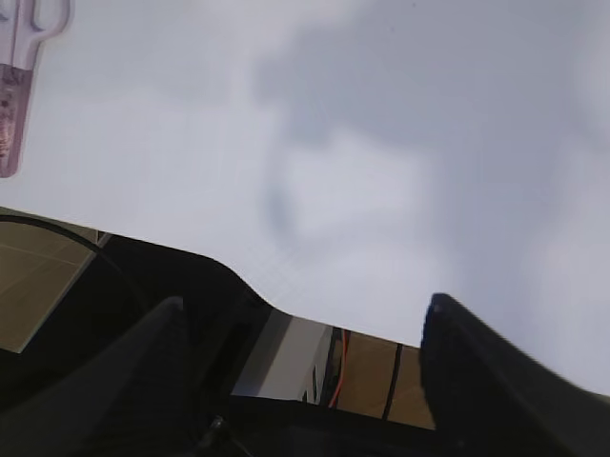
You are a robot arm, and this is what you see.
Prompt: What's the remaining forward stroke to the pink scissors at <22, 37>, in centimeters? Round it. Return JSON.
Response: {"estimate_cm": 19}

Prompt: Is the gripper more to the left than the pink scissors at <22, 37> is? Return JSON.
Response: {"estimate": false}

